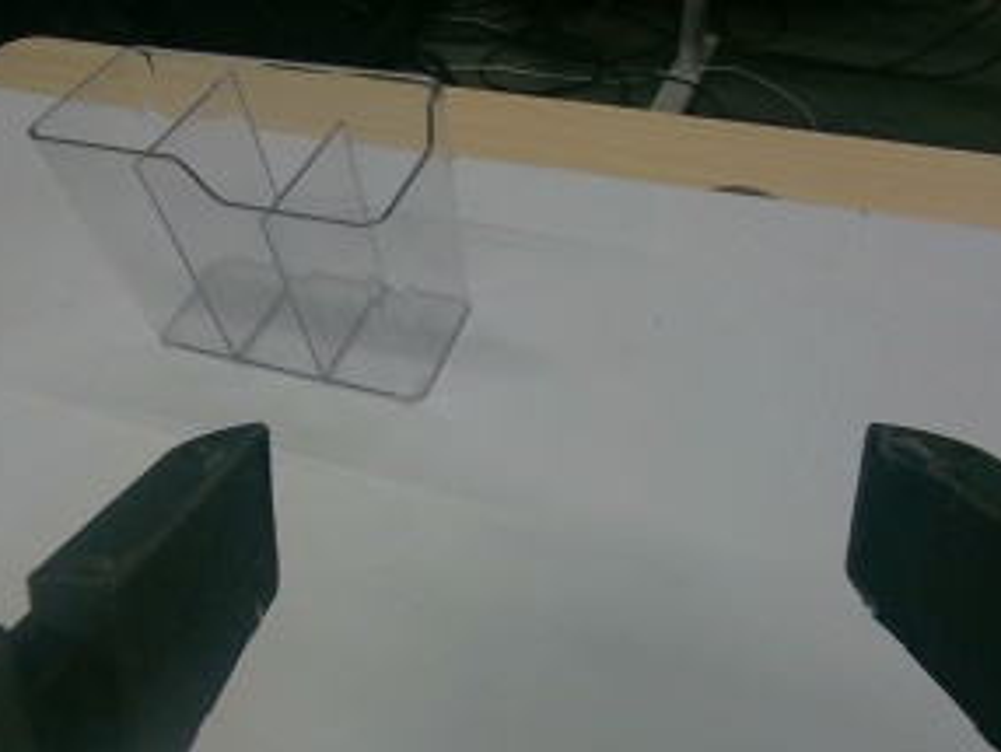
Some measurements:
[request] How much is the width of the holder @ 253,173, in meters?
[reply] 0.137
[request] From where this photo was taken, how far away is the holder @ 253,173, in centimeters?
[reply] 29.2
